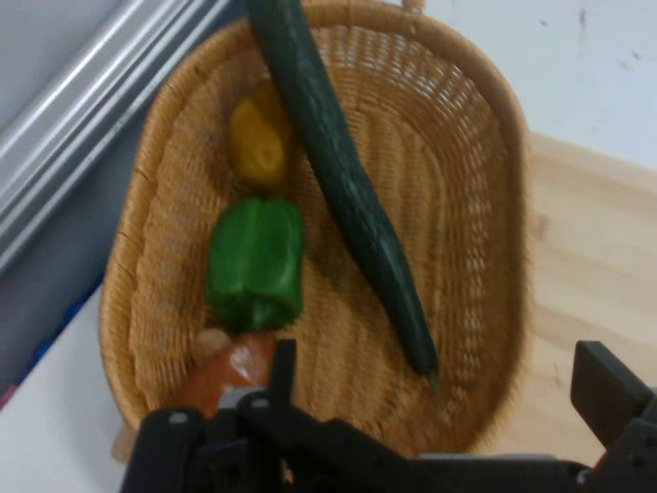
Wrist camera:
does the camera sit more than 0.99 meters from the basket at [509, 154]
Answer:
Nope
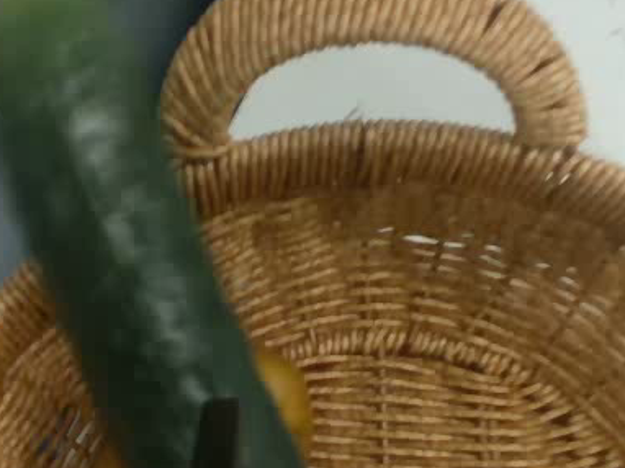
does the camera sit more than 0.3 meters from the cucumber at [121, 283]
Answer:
Nope
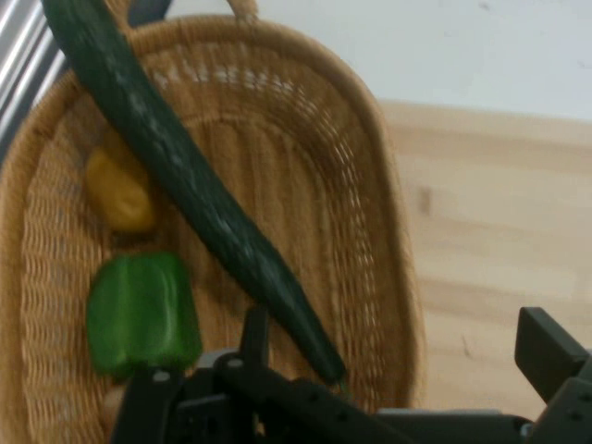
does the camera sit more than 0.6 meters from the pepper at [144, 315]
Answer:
Nope
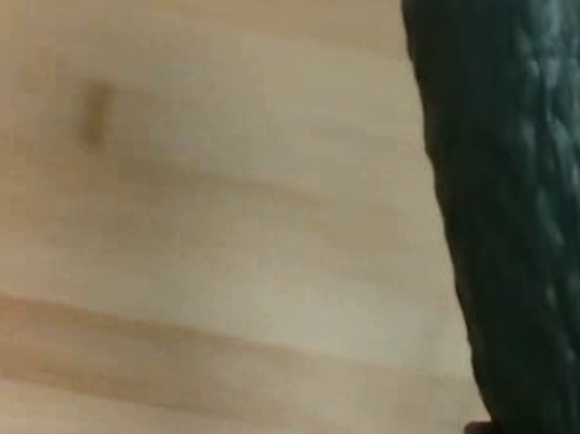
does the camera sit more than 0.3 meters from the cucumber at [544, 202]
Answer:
Nope
